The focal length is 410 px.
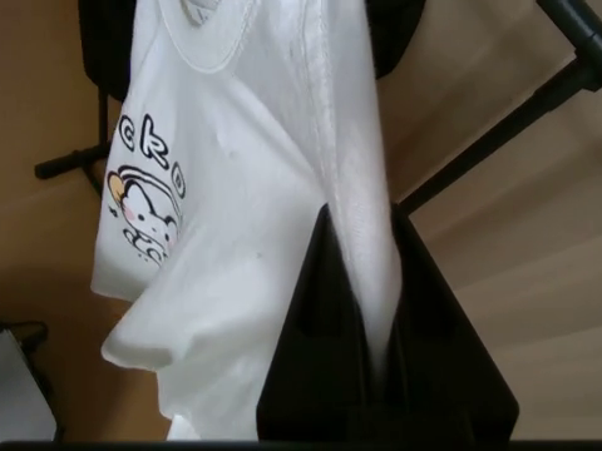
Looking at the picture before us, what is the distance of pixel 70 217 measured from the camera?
1186 millimetres

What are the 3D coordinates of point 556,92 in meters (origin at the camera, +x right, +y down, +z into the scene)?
(0.220, -0.115, 0.329)

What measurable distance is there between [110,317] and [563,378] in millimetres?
1101

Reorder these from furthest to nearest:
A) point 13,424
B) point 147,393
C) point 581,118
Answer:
point 147,393, point 13,424, point 581,118

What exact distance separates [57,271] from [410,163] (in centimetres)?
95.9

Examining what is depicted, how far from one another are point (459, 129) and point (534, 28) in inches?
7.95

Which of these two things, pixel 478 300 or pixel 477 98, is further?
pixel 478 300

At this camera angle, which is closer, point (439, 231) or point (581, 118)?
point (581, 118)

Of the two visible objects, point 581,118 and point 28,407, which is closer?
point 581,118

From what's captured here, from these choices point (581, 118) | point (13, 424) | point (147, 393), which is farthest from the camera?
point (147, 393)

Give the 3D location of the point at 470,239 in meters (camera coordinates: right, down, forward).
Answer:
(0.350, 0.030, 0.802)

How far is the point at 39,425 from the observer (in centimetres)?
77.8

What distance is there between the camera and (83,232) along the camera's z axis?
1185 mm

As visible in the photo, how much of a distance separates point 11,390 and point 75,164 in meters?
0.689

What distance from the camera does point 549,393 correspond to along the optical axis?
0.811 metres

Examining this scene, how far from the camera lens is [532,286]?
2.421 feet

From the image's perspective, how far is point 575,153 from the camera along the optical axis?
581 mm

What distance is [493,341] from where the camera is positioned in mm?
871

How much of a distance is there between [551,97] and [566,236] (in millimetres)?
411

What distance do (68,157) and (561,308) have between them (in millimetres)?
1339

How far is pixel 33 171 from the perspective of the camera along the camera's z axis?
1191 millimetres

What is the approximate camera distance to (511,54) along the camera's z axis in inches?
23.28

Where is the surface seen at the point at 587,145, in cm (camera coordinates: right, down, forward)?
(42.7, -11.9, 56.4)
